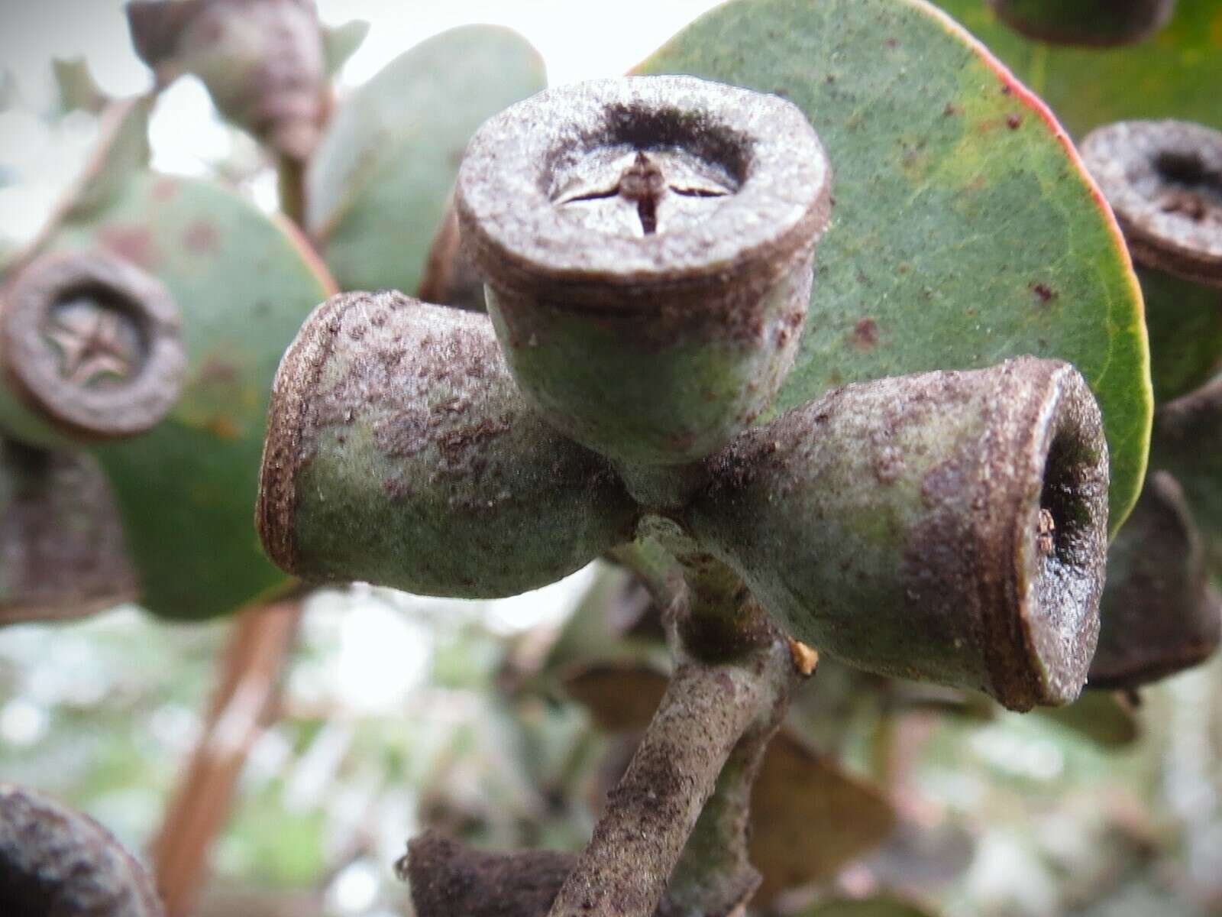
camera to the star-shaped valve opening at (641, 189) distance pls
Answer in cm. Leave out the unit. 6.4
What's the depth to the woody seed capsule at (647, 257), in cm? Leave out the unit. 6.0
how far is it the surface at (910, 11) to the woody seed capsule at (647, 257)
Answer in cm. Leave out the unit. 2.9
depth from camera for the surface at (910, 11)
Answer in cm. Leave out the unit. 8.4
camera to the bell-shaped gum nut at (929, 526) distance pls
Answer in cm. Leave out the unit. 6.4
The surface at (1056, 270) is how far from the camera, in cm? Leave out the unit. 8.0
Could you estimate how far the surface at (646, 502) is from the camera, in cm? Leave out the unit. 7.2
